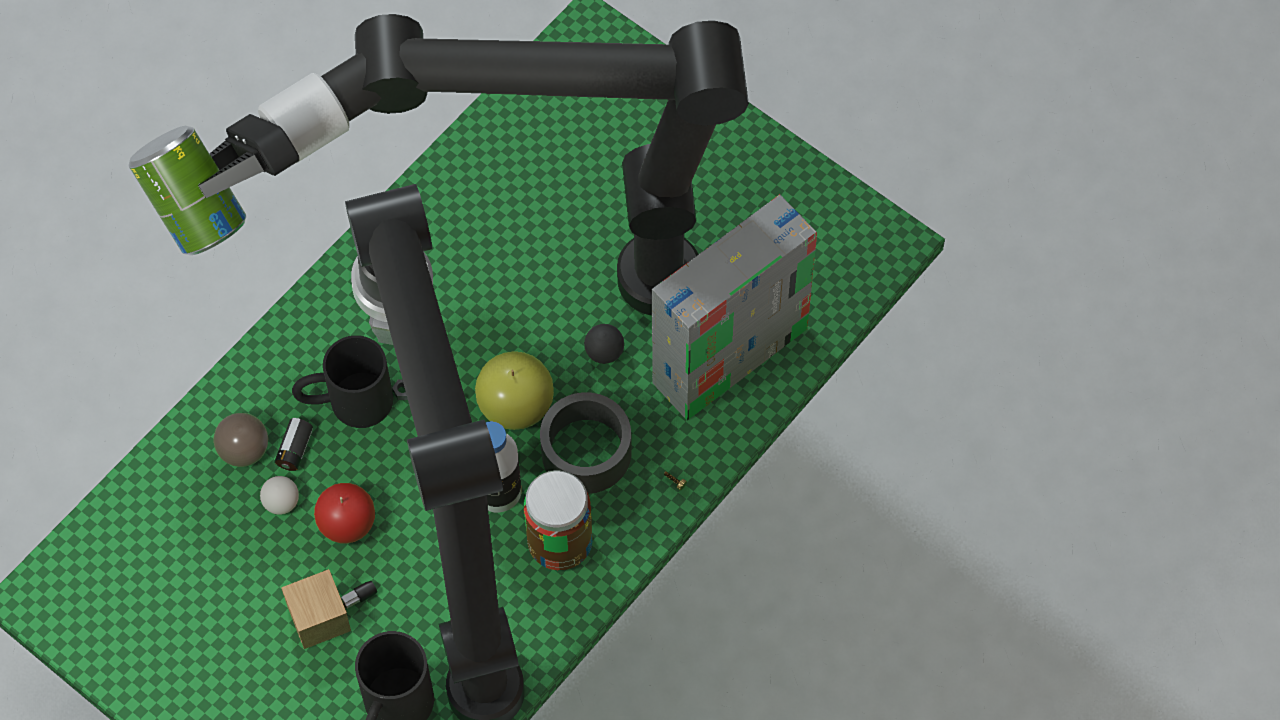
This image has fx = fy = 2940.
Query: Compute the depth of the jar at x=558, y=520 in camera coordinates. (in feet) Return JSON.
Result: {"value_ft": 9.6}
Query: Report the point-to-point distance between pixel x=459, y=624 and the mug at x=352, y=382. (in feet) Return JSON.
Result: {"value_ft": 1.6}
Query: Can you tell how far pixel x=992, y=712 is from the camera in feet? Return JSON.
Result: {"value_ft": 12.2}
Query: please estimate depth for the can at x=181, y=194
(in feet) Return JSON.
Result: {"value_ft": 9.4}
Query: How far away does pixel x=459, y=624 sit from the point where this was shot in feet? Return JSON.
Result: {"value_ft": 8.9}
